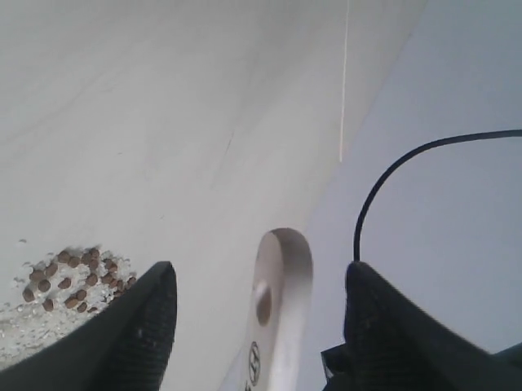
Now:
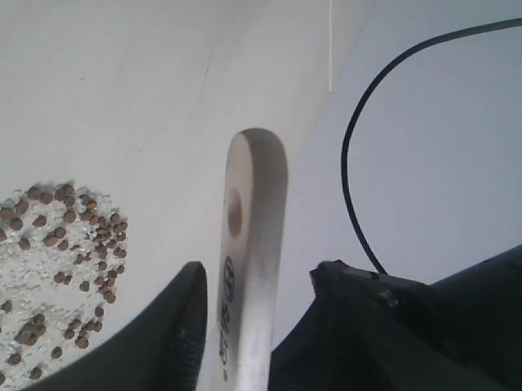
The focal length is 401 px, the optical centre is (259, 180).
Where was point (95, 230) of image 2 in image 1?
[112, 294]
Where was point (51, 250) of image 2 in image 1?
[71, 312]
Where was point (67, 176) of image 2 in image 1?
[94, 241]
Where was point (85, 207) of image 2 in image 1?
[106, 270]
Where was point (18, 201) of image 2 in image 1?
[49, 264]
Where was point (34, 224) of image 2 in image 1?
[59, 286]
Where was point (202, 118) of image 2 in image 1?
[220, 187]
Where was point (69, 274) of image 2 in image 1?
hidden
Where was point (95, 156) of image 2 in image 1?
[122, 222]
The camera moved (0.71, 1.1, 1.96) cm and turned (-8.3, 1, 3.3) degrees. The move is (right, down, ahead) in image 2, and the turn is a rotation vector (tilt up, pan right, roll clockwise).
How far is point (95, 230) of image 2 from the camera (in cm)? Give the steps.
Match in image 1: (112, 294)
Lens distortion: small
Without the rotation = (112, 294) rotated by (8.3, -1, -3.3) degrees = (114, 242)
Disparity in x = 114 − 95 = 19 px
Pixels from centre = 114 − 259 = -145 px
Depth = (focal length × move right − pixels from centre × move ahead) ÷ disparity = (401 × 0.71 − (-145) × 1.96) ÷ 19 = (284.71 − (-284.2)) ÷ 19 = 568.91 ÷ 19 = 29.9 cm
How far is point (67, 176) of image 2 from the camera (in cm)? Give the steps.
Match in image 1: (94, 241)
Lens distortion: small
Without the rotation = (94, 241) rotated by (8.3, -1, -3.3) degrees = (90, 192)
Disparity in x = 90 − 67 = 23 px
Pixels from centre = 90 − 259 = -169 px
Depth = (focal length × move right − pixels from centre × move ahead) ÷ disparity = (401 × 0.71 − (-169) × 1.96) ÷ 23 = (284.71 − (-331.24)) ÷ 23 = 615.95 ÷ 23 = 26.8 cm
